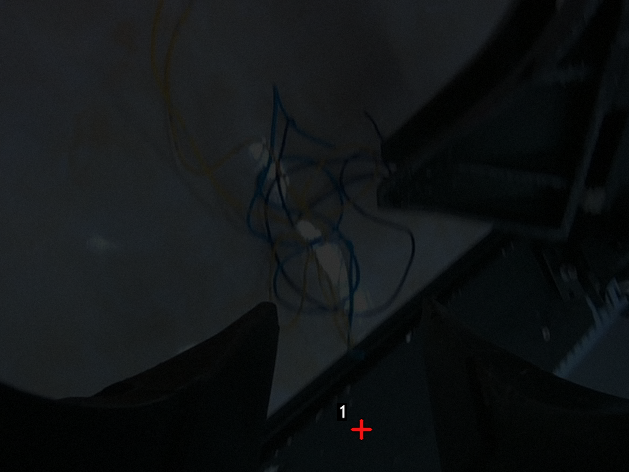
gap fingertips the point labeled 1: 150 millimetres
